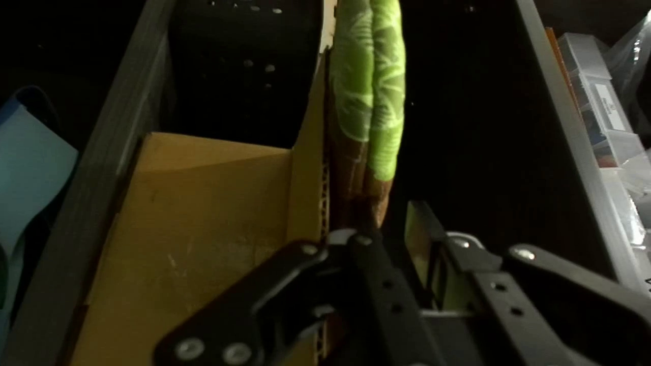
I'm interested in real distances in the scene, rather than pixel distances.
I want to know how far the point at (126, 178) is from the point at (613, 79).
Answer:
64.0 centimeters.
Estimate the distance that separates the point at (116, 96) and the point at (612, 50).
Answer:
63.9 centimeters.
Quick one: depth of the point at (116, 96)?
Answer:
27.7 centimeters.
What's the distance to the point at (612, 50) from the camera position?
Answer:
53.9 centimeters.
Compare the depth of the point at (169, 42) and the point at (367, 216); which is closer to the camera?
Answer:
The point at (367, 216).
